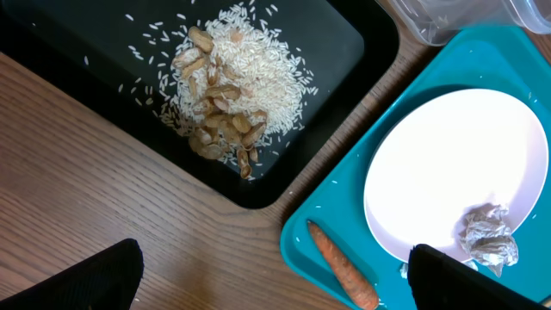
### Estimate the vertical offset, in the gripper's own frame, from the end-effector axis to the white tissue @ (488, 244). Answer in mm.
125 down

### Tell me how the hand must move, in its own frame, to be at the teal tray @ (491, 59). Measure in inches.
7.8 right, 1.5 up, 7.8 forward

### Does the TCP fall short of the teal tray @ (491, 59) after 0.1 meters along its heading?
Yes.

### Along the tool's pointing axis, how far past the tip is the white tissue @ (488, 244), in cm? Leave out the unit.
13.5

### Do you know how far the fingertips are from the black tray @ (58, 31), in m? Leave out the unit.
0.245

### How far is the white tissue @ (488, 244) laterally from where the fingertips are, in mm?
208 right

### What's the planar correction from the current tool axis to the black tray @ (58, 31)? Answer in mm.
170 left, 64 up

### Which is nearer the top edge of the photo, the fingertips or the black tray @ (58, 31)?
The black tray @ (58, 31).

